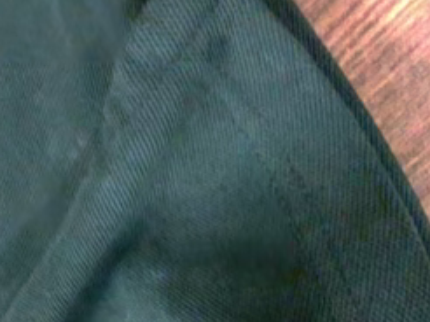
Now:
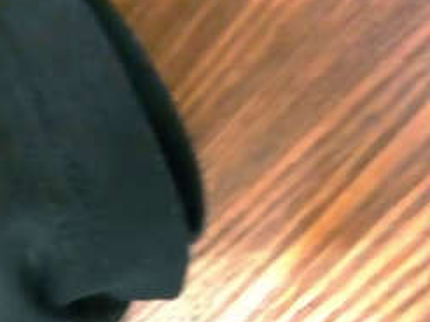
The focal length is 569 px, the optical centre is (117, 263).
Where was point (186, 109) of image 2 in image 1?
out of view
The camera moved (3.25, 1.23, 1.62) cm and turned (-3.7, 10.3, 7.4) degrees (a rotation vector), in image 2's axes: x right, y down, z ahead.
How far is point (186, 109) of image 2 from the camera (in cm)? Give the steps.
Same point in image 1: out of view, so can't triangulate
Estimated depth ≈ 11.3 cm
